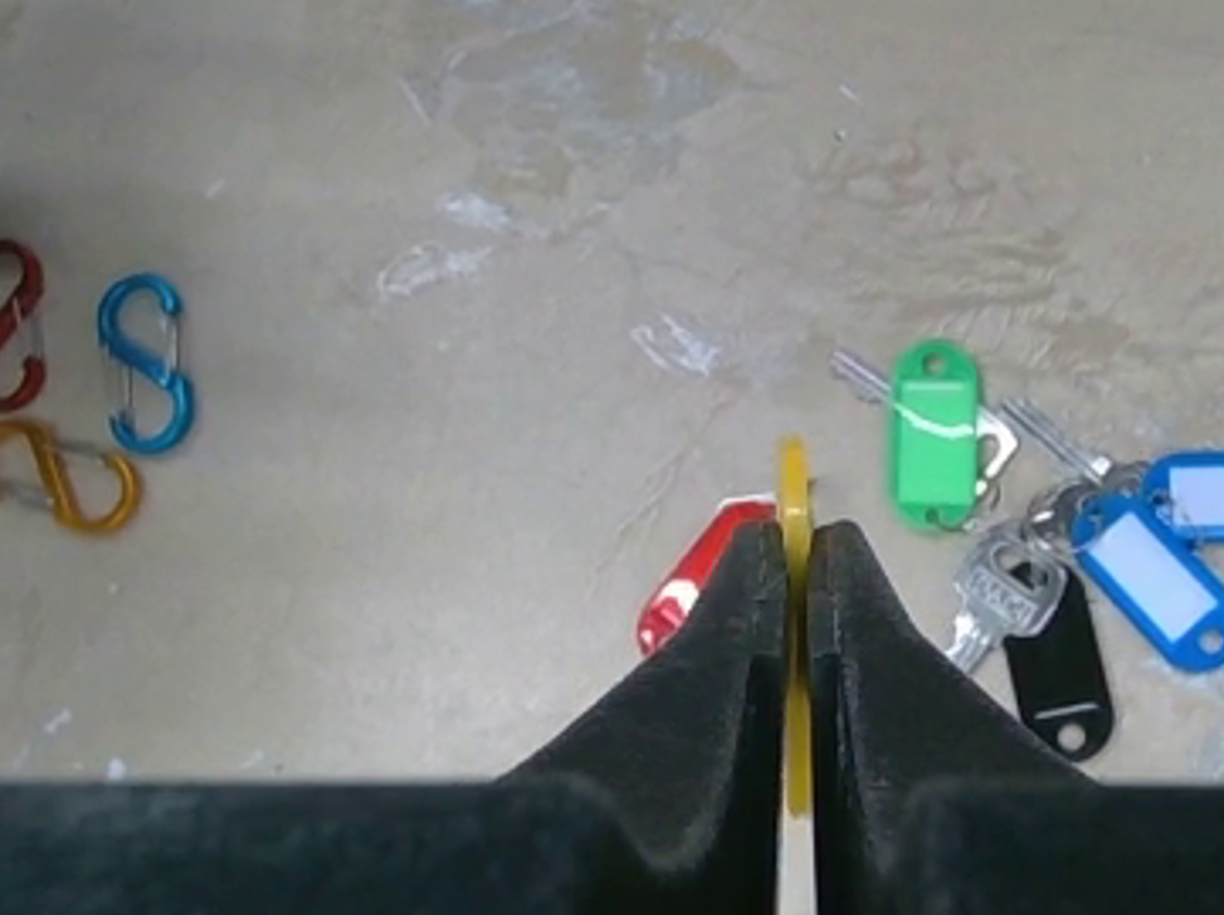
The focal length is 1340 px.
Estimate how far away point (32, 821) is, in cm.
3.4
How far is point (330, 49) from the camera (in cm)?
38.6
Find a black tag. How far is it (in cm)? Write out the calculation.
Position in the image: (1062, 689)
Endpoints: (1011, 682), (1100, 661)
Span in pixels = √((1100 - 1011)² + (682 - 661)²) = 91 px
Real span ≈ 2.2 cm
Depth = focal length · real span / span in pixels = 1340 · 2.2 / 91 = 32.4 cm
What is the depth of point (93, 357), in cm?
36.9
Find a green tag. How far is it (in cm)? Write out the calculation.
Position in the image: (934, 377)
Endpoints: (935, 340), (935, 526)
Span in pixels = 526 - 340 = 186 px
Real span ≈ 4.8 cm
Depth = focal length · real span / span in pixels = 1340 · 4.8 / 186 = 34.6 cm
